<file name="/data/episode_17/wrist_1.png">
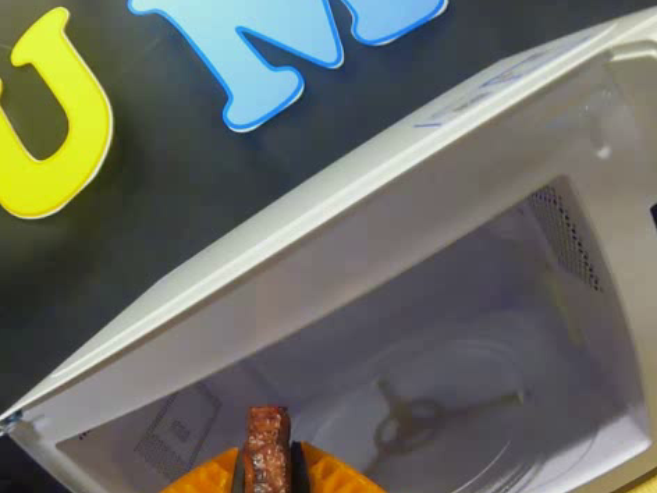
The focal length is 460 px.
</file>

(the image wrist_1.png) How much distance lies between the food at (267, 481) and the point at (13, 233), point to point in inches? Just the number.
25.7
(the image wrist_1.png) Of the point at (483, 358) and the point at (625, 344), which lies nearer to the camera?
point at (625, 344)
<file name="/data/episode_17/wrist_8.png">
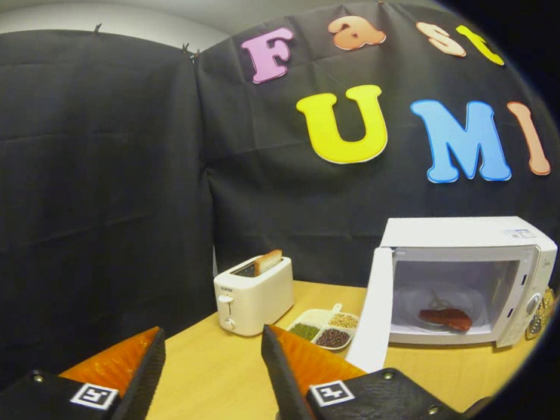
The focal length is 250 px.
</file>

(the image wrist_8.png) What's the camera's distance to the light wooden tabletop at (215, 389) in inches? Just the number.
12.4
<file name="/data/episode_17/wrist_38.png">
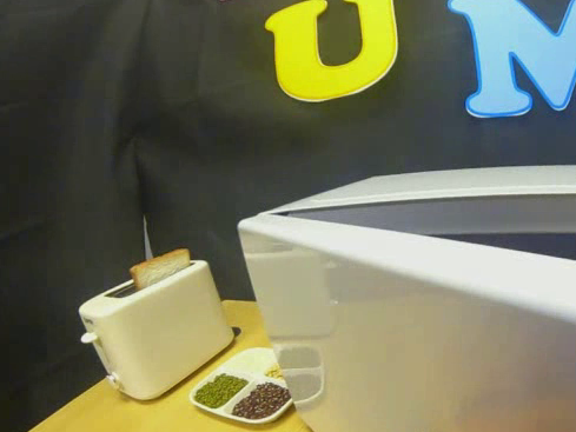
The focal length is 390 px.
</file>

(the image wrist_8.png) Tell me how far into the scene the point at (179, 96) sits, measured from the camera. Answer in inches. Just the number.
35.2
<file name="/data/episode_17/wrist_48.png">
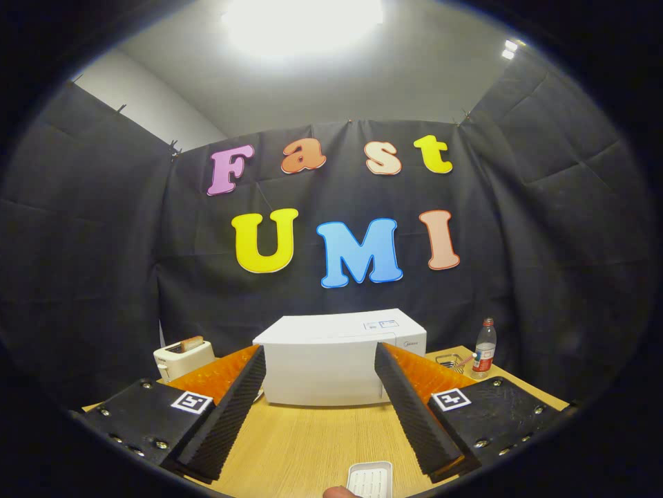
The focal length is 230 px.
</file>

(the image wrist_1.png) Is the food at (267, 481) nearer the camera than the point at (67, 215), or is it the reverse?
food at (267, 481)
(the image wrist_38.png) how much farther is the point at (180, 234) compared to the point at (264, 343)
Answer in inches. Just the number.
14.0
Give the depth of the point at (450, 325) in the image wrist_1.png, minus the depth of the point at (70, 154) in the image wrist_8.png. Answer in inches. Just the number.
-6.2
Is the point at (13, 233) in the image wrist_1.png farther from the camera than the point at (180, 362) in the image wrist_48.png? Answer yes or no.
Yes.
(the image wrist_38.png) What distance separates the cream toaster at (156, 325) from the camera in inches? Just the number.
19.2
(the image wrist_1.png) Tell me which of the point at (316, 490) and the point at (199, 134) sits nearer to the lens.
point at (316, 490)
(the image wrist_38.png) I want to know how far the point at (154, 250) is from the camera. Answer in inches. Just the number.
39.1
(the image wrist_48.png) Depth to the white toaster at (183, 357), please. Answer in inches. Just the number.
17.8
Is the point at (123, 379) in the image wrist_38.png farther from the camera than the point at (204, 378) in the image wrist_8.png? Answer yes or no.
Yes.
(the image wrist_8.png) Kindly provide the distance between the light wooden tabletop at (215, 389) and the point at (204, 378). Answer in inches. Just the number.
1.6
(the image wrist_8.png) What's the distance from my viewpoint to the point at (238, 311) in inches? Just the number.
18.8
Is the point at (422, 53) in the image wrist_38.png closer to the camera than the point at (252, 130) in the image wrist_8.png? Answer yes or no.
Yes.
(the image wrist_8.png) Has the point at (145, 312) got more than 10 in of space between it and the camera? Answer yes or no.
Yes.
